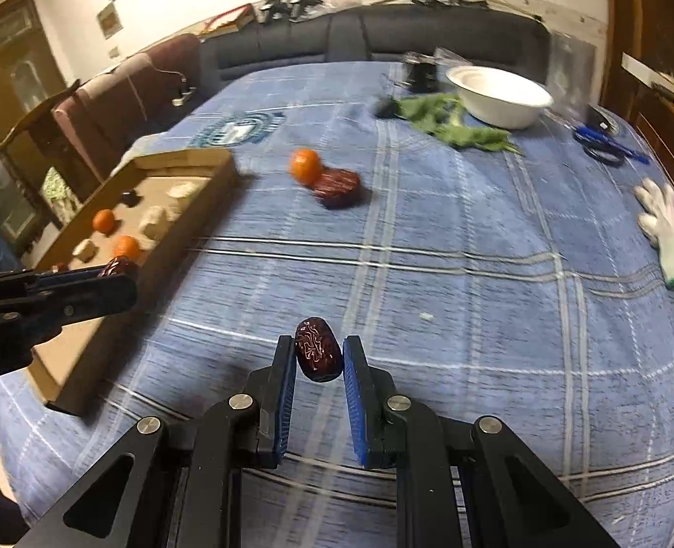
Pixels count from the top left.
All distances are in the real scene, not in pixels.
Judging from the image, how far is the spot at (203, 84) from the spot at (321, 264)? 163.8cm.
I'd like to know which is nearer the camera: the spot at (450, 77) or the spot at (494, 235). The spot at (494, 235).
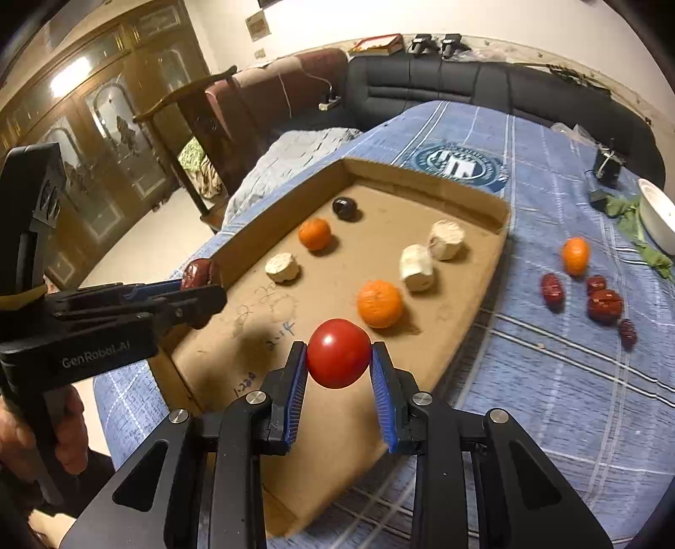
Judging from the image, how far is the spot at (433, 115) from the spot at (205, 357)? 54.1cm.
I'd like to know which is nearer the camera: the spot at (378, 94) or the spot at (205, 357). The spot at (205, 357).
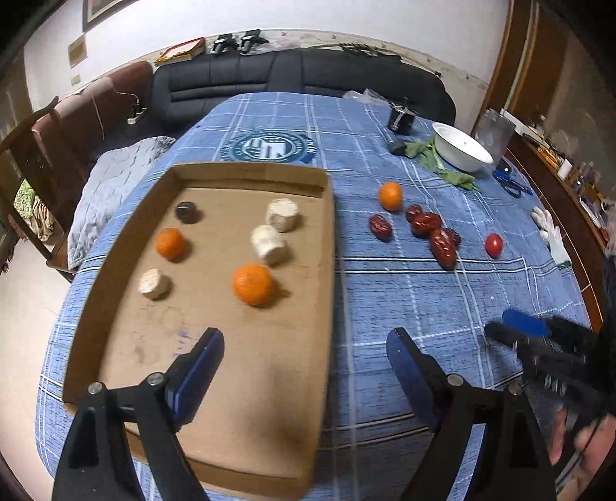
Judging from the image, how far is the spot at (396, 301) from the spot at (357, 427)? 11.7cm.
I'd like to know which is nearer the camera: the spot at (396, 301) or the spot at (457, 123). The spot at (396, 301).
